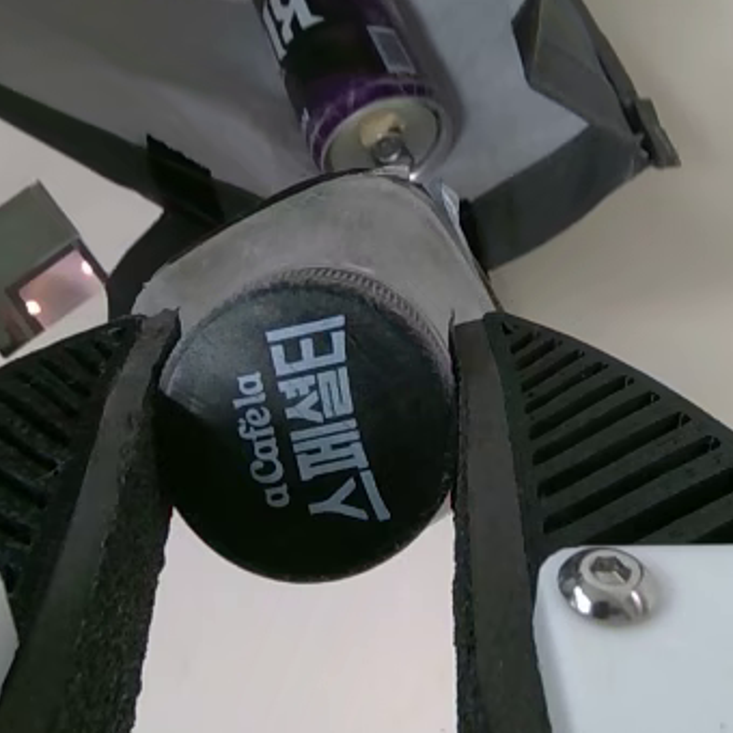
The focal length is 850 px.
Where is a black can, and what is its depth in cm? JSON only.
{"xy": [363, 98], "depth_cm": 31.4}
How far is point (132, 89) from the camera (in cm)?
30.0
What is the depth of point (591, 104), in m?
0.269
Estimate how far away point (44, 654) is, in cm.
6.6
